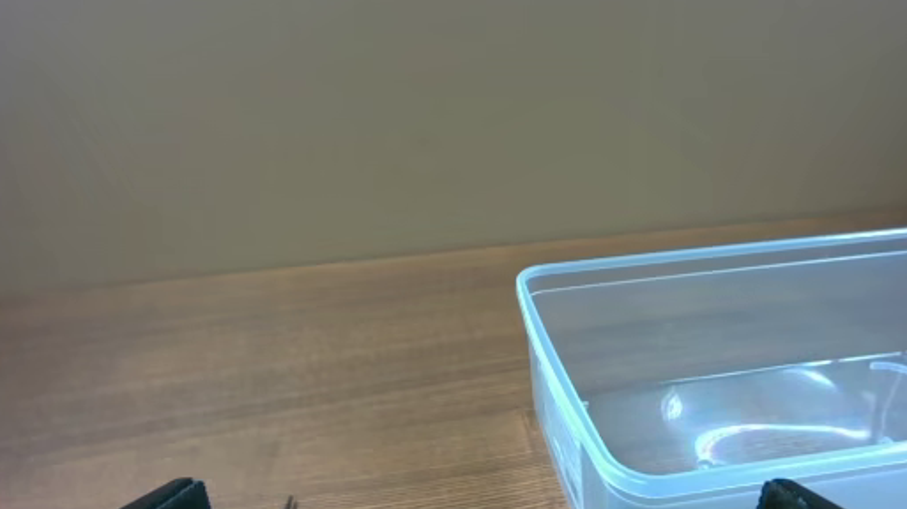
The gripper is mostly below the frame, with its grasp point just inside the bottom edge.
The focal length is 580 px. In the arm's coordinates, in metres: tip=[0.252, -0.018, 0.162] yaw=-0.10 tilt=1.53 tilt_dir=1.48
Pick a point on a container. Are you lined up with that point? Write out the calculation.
Container: pixel (830, 361)
Spot straight below the gripper: below the image
Offset right in the image ≈ 0.234 m
Offset up in the image ≈ 0.268 m
Image right, in the arm's axes = (cos(yaw), sin(yaw)) = (cos(-0.10), sin(-0.10)) = (0.995, -0.100)
Image up, in the arm's axes = (-sin(yaw), cos(yaw)) = (0.100, 0.995)
Move = offset right * image right + offset up * image up = 0.234 * (0.995, -0.100) + 0.268 * (0.100, 0.995) = (0.260, 0.243) m
New position = tip + move = (0.252, -0.018) + (0.260, 0.243) = (0.512, 0.225) m
Length of the move = sqrt(0.260^2 + 0.243^2) = 0.356 m
Lined up (within 0.02 m)? 0.356 >= 0.02, so no
